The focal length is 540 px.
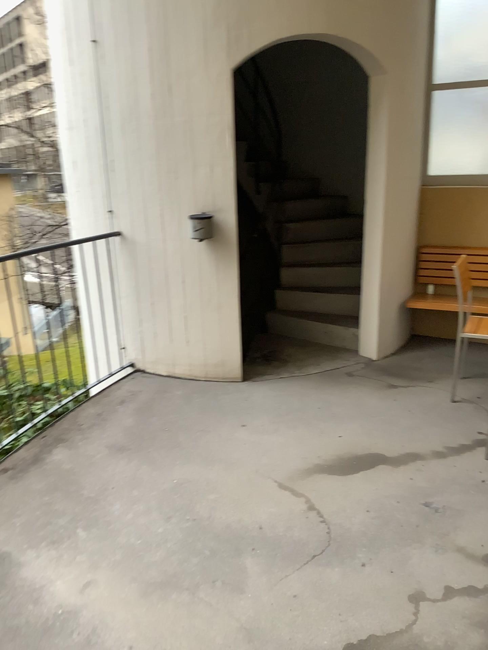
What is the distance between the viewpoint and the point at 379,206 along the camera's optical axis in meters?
3.97

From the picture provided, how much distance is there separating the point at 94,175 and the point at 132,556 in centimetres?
258

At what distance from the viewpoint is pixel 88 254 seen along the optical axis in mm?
3918

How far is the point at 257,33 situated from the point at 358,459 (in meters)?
2.50

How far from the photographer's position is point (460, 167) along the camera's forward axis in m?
4.38

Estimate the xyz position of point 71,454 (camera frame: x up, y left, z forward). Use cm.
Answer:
(-71, 89, 281)

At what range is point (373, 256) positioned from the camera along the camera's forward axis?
400 centimetres

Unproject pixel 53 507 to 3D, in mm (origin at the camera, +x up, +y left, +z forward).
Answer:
(-836, 834, 2375)

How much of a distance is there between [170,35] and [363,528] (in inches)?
114

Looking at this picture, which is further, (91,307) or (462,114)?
(462,114)

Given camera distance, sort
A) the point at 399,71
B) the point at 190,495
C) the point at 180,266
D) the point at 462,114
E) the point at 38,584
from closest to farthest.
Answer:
the point at 38,584
the point at 190,495
the point at 180,266
the point at 399,71
the point at 462,114

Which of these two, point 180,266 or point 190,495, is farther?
point 180,266

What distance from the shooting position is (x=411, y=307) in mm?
4406

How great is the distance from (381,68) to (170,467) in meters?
2.92

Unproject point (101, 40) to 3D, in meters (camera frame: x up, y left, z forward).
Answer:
(1.74, 0.89, 3.39)

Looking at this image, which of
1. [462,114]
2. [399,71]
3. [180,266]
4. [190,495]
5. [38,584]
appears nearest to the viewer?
[38,584]

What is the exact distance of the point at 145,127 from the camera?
11.1 ft

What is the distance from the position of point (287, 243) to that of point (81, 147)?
202 cm

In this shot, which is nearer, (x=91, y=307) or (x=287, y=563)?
(x=287, y=563)

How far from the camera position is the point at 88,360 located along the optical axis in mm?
4004

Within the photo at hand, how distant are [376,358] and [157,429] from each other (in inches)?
73.4

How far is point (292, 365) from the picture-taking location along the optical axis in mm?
4047

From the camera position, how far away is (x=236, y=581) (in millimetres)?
1913
